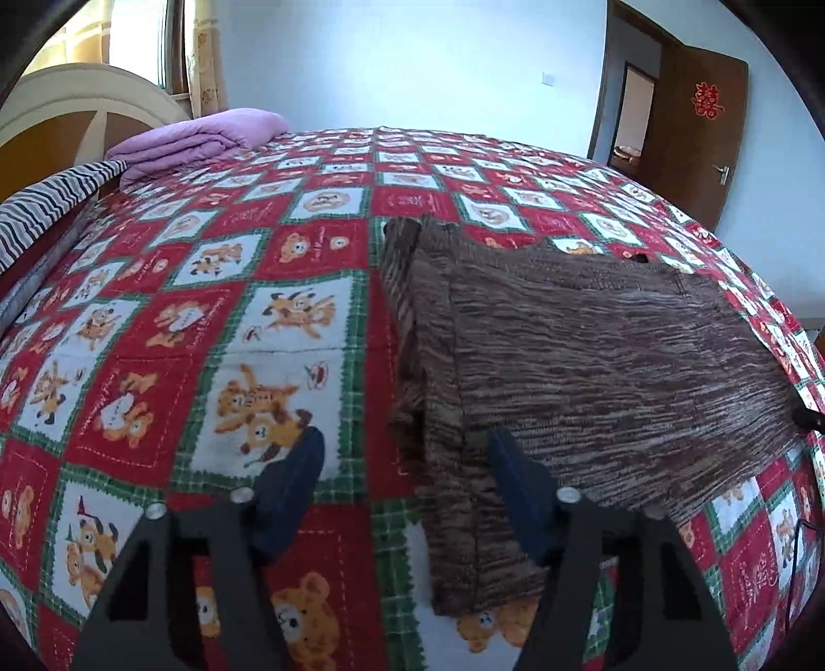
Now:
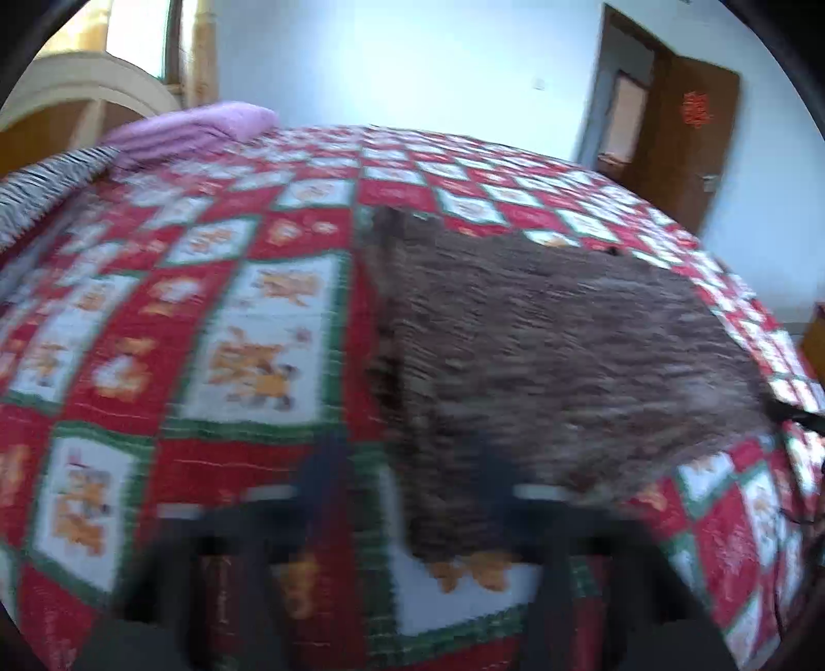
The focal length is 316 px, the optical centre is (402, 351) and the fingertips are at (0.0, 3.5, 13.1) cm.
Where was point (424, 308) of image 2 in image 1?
[449, 332]
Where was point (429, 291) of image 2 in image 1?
[455, 311]
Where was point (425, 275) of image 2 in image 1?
[450, 292]
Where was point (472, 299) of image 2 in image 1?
[500, 319]
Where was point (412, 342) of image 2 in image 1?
[438, 372]
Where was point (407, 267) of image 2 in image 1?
[432, 282]
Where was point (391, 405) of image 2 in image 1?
[416, 458]
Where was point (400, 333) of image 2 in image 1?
[425, 362]
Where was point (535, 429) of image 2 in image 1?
[569, 465]
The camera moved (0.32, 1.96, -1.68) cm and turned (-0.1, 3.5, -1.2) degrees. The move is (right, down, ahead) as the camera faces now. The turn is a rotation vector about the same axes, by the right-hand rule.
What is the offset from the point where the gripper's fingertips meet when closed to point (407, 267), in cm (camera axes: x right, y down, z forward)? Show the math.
Same point in image 1: (432, 282)
Lens distortion: too large to triangulate
Estimated depth: about 21.2 cm
Right of the camera: about 0.3 cm
Down from the camera: about -5.8 cm
Offset = (right, down, depth) - fingertips = (0.3, -5.8, 21.2) - (0.0, 3.5, 13.1) = (0.3, -9.3, 8.1) cm
Would the fingertips close on that exact spot? no
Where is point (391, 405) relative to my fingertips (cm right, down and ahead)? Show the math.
Same point in image 1: (416, 458)
Lens distortion: small
Without the rotation = (416, 458) rotated by (0.1, -3.5, 1.2) degrees = (394, 457)
Disparity in y = 457 - 405 = 52 px
Pixels from centre = 457 - 351 = 106 px
Depth = (focal length * move down - pixels from centre * move ahead) / disparity = (316 * 1.96 - 106 * (-1.68)) / 52 = (619.36 - (-178.08)) / 52 = 797.44 / 52 = 15.3 cm
Right of the camera = (x - centre x) * depth / focal length = (391 - 402) * 15.3 / 316 = -0.5 cm
Down from the camera = (y - centre y) * depth / focal length = (405 - 351) * 15.3 / 316 = 2.6 cm
Offset = (right, down, depth) - fingertips = (-0.5, 2.6, 15.3) - (0.0, 3.5, 13.1) = (-0.5, -0.9, 2.2) cm
Would the fingertips close on that exact spot? no
